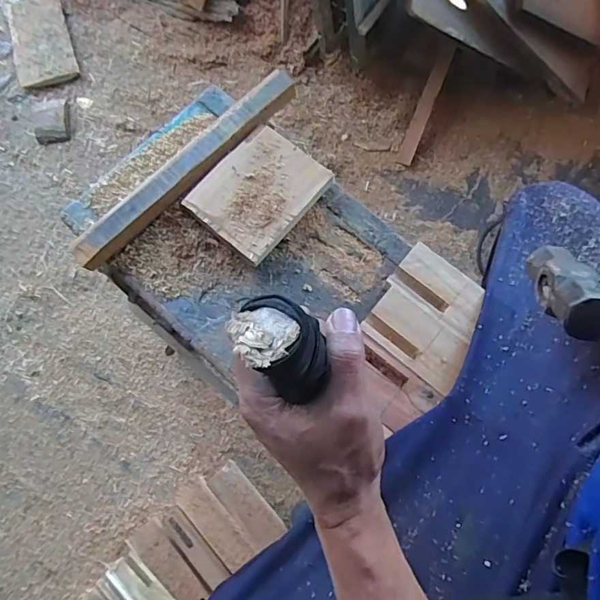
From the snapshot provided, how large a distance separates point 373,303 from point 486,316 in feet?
0.392

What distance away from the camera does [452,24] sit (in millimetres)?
967

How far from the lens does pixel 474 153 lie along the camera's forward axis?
1143mm

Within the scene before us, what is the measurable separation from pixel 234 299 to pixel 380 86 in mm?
864

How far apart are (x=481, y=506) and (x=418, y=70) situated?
3.510 feet

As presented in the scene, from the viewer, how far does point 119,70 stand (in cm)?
118.1

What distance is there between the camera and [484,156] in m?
1.140

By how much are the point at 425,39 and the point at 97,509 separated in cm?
125.8

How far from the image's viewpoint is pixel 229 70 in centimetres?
117.7

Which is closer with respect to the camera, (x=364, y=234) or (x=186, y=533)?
(x=364, y=234)

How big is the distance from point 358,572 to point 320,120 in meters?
1.069

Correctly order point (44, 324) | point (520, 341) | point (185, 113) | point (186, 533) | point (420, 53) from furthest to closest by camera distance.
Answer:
point (420, 53) > point (44, 324) > point (186, 533) > point (185, 113) > point (520, 341)

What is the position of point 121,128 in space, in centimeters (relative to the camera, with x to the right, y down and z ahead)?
(-43.0, -41.2, 114.1)

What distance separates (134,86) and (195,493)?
95.7 centimetres

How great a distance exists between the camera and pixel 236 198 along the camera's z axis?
53.9 cm

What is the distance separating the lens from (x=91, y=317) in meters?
1.036

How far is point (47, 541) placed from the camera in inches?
36.40

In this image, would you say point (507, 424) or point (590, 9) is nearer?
point (507, 424)

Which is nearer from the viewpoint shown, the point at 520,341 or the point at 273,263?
the point at 520,341

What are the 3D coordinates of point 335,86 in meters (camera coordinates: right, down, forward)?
(0.087, -0.525, 1.169)

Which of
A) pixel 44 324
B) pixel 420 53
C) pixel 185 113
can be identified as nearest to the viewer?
pixel 185 113

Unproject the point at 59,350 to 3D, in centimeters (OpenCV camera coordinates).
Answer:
(-51.9, 11.0, 102.4)

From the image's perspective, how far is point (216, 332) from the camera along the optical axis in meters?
0.528
